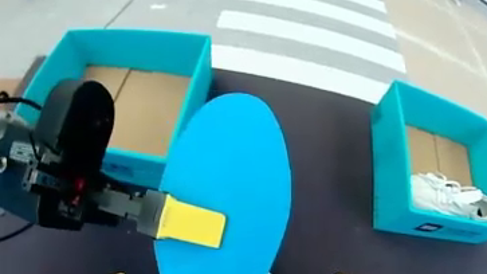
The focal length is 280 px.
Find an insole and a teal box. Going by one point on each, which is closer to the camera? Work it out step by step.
Insole: pixel (228, 161), depth ≈ 18.8 cm
Teal box: pixel (407, 105), depth ≈ 56.9 cm
Depths: 18.8 < 56.9
Answer: insole
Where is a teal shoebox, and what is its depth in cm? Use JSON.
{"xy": [156, 71], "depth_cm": 65.0}
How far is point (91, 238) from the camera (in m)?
0.506
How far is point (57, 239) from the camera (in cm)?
49.9
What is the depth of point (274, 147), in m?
0.193
